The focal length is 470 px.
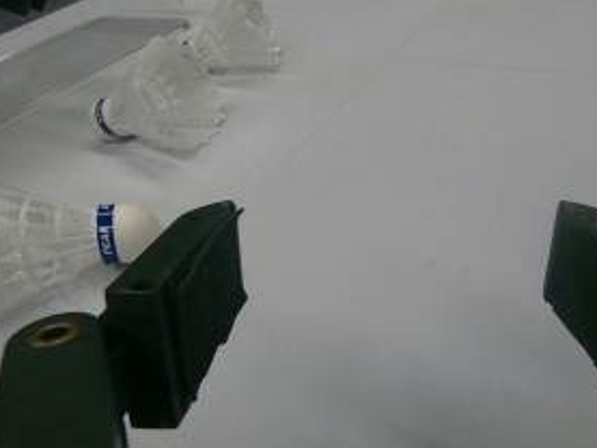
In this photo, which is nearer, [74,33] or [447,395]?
[447,395]

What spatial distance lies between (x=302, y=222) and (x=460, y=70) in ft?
0.544

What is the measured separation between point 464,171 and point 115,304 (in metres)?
0.180

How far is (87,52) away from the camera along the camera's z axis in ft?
1.522

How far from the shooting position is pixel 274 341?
0.164 metres

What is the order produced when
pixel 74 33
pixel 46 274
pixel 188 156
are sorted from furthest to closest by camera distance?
pixel 74 33, pixel 188 156, pixel 46 274

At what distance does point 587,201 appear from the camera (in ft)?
0.593

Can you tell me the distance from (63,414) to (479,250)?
0.502 ft

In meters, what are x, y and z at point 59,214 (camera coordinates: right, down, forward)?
(-0.094, -0.004, 0.198)

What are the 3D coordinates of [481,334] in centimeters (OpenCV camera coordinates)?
(6.0, 3.6, 14.7)

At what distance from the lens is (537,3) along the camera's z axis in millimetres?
357

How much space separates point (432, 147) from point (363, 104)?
0.219 feet

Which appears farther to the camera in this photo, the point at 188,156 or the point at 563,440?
the point at 188,156

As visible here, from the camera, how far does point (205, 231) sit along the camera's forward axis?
0.287 feet

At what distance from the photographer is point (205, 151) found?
10.87 inches

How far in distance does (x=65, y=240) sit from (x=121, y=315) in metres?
0.142

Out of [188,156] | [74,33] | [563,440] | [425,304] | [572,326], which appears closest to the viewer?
[572,326]

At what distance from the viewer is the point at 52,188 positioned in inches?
10.95

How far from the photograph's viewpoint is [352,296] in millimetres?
172

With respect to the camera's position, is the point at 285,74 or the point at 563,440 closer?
the point at 563,440

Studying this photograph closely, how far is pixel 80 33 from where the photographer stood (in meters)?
0.521

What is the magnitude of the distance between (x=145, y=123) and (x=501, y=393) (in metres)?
0.234

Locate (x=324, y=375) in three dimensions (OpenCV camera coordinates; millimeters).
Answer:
(9, 48, 149)
